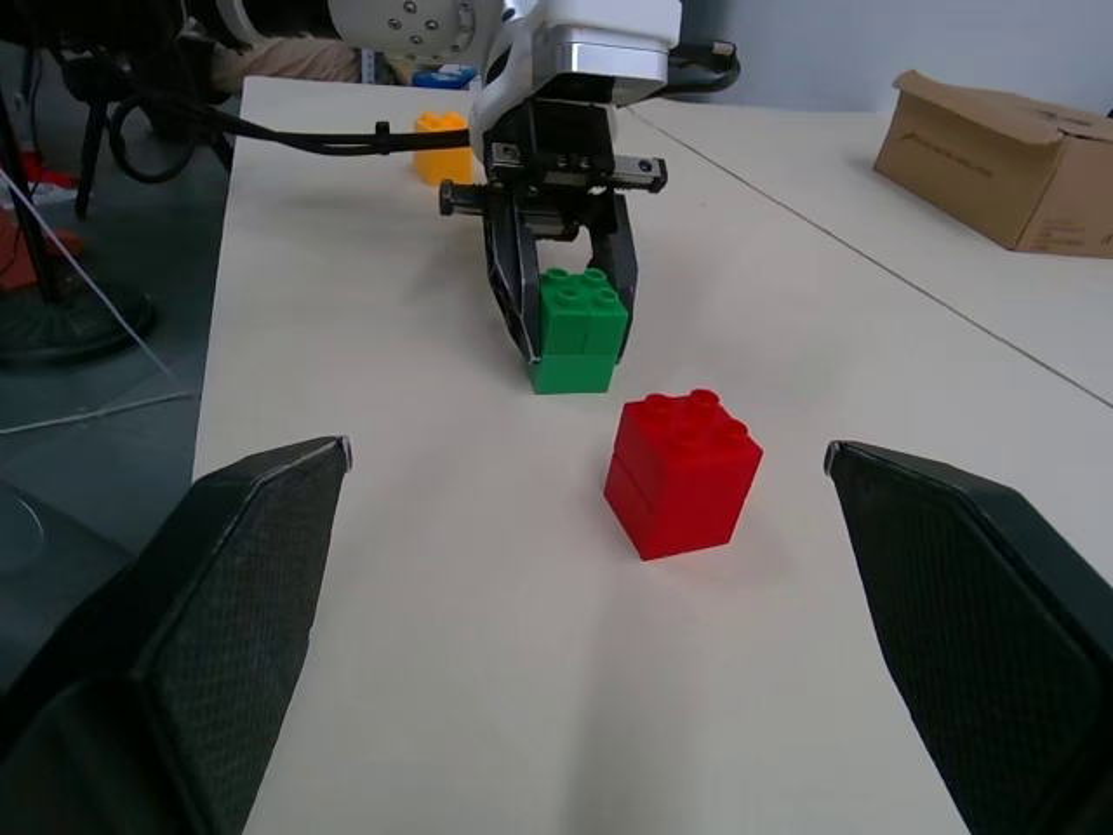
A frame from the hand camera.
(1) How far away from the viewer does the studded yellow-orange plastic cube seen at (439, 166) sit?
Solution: 43.6cm
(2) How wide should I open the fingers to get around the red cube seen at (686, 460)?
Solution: 4.1cm
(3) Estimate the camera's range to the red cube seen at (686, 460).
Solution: 18.8cm
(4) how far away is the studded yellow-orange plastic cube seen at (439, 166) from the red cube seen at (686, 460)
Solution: 31.9cm
